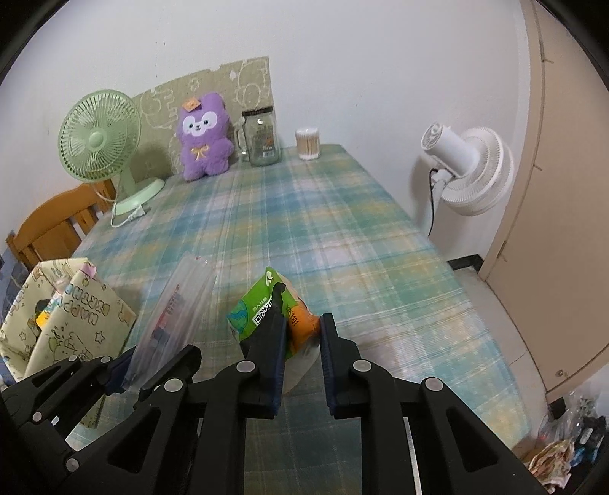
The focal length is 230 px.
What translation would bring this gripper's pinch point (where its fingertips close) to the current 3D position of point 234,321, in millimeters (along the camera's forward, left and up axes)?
(31, 50, -6)

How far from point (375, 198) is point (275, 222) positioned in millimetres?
169

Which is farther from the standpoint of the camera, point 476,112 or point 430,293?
point 476,112

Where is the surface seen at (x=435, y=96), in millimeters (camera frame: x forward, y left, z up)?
(514, -423, 529)

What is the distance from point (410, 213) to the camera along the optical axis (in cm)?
82.3

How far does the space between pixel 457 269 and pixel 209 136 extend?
1.346 meters

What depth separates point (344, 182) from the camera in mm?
413

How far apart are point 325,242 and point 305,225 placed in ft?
0.151

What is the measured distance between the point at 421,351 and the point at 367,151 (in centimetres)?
63.4

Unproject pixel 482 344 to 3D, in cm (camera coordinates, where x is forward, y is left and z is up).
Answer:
(16.4, -17.1, -7.8)

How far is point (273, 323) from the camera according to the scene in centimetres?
11.0

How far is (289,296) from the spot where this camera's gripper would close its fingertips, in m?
0.020

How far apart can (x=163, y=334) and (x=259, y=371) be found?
0.082 meters

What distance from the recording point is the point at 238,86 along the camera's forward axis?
1.529 ft

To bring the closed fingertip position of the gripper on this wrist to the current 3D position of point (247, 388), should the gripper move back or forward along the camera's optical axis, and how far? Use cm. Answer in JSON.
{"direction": "back", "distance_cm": 5.9}

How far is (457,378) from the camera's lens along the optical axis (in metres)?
0.149

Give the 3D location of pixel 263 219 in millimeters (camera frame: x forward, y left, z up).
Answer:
(345, 58, 65)

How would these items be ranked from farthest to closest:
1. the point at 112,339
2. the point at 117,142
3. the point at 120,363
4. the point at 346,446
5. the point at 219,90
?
the point at 219,90
the point at 117,142
the point at 112,339
the point at 346,446
the point at 120,363

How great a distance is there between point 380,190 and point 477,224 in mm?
919

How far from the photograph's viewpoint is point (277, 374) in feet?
0.250

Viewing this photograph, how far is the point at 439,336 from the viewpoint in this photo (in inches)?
7.15

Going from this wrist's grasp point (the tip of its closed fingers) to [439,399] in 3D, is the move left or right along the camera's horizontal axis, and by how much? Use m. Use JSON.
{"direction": "right", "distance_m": 0.043}

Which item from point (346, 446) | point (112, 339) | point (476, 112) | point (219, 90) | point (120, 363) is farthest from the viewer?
point (476, 112)

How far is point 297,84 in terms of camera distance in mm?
487

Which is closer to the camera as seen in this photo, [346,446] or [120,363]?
[120,363]

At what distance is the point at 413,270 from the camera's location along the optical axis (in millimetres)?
243

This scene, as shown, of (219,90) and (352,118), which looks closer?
(219,90)
